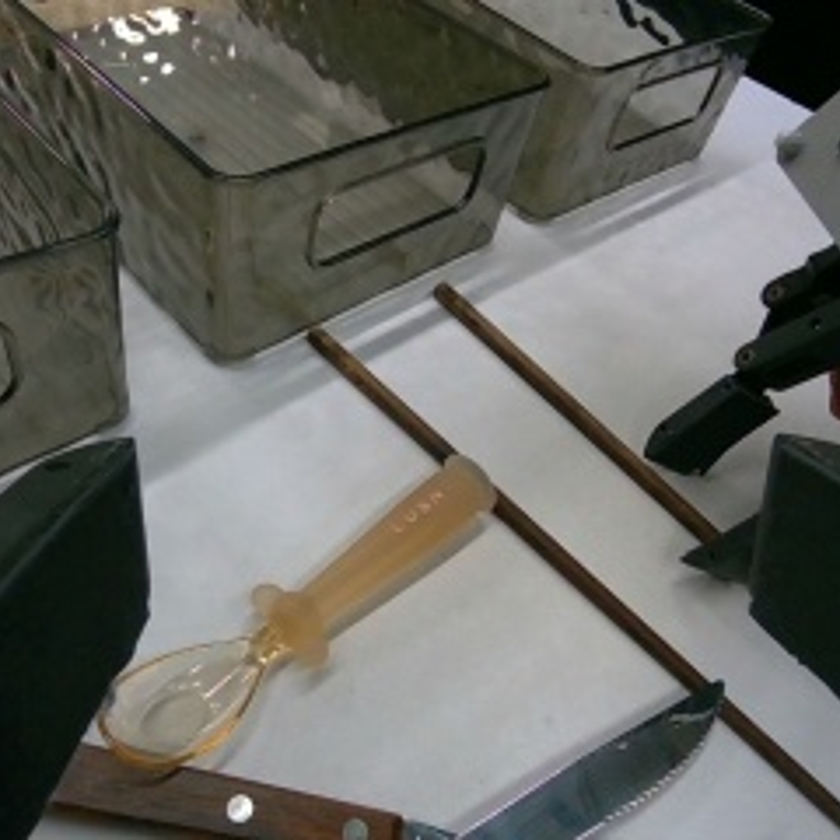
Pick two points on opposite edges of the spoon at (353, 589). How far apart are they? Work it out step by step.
Real size ~ 12.5 cm
Edges: (114, 747), (494, 496)
Size in pixels = sqrt((494 - 114)**2 + (747 - 496)**2) = 455 px
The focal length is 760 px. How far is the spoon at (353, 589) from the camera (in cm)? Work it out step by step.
Depth = focal length * real size / size in pixels = 760 * 12.5 / 455 = 20.9 cm
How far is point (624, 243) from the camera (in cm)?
36.4
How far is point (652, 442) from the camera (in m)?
0.264
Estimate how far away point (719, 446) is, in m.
0.260
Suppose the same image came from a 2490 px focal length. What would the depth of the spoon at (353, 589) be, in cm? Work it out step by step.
Depth = focal length * real size / size in pixels = 2490 * 12.5 / 455 = 68.4 cm
